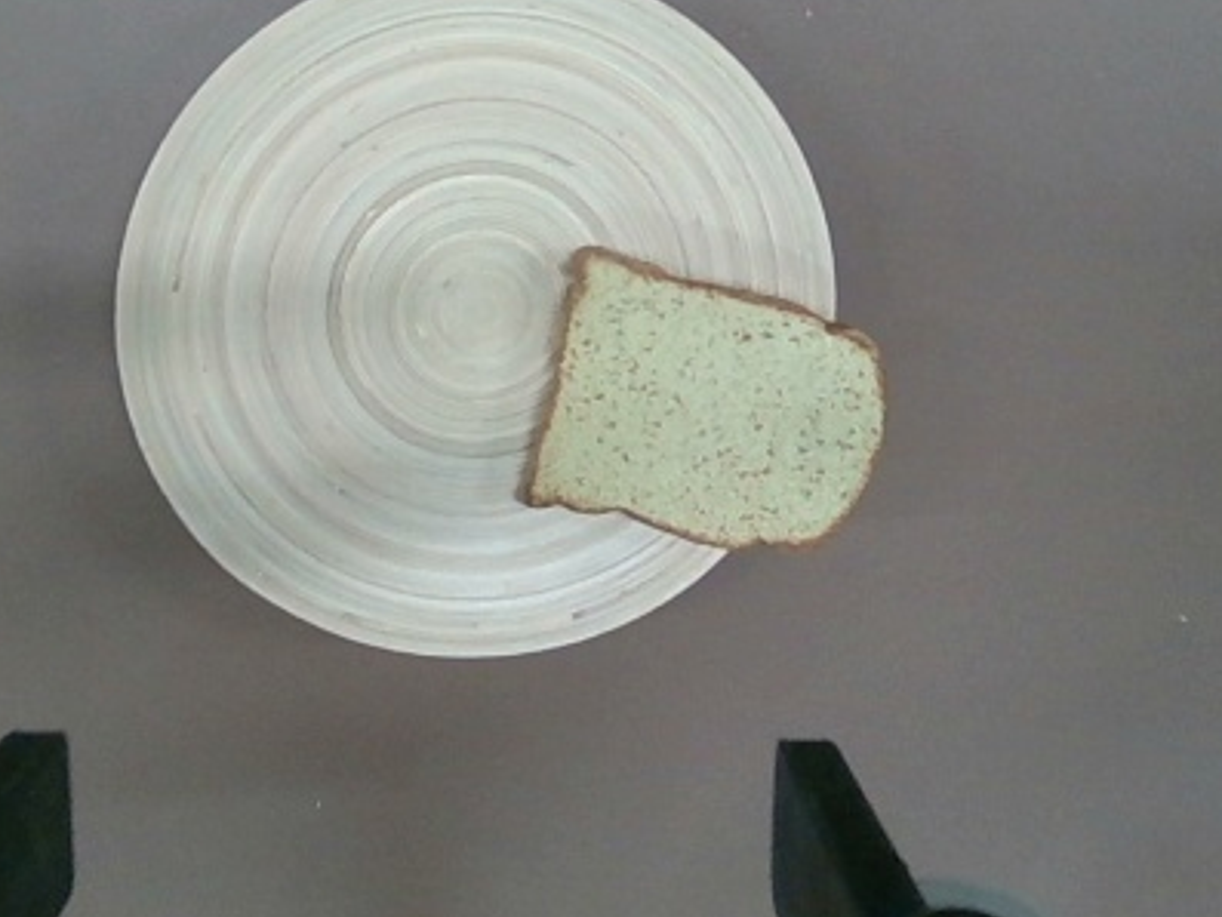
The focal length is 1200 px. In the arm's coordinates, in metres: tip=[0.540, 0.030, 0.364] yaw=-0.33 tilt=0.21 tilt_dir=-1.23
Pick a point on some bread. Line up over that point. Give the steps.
Bread: pixel (715, 413)
Where the gripper would land: (365, 250)
Error right in the picture ≈ 0.144 m
Error up in the picture ≈ -0.069 m
Picture right, in the arm's axes = (cos(yaw), sin(yaw)) = (cos(-0.33), sin(-0.33)) = (0.946, -0.324)
Picture up, in the arm's axes = (-sin(yaw), cos(yaw)) = (0.324, 0.946)
Move = error right * picture right + error up * picture up = 0.144 * (0.946, -0.324) + (-0.069) * (0.324, 0.946) = (0.114, -0.112) m
Goal = tip + move = (0.540, 0.030) + (0.114, -0.112) = (0.654, -0.082) m
Length of the move = sqrt(0.114^2 + (-0.112)^2) = 0.160 m
Lined up to begin with (within 0.02 m)? 0.160 >= 0.02, so no
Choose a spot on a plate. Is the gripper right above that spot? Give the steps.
Plate: pixel (373, 192)
Where the gripper would land: (365, 250)
Error right in the picture ≈ 0.005 m
Error up in the picture ≈ 0.025 m
Picture right, in the arm's axes = (cos(yaw), sin(yaw)) = (cos(-0.33), sin(-0.33)) = (0.946, -0.324)
Picture up, in the arm's axes = (-sin(yaw), cos(yaw)) = (0.324, 0.946)
Move = error right * picture right + error up * picture up = 0.005 * (0.946, -0.324) + 0.025 * (0.324, 0.946) = (0.013, 0.022) m
Goal = tip + move = (0.540, 0.030) + (0.013, 0.022) = (0.553, 0.052) m
Length of the move = sqrt(0.013^2 + 0.022^2) = 0.026 m
Lined up (within 0.02 m)? 0.026 >= 0.02, so no
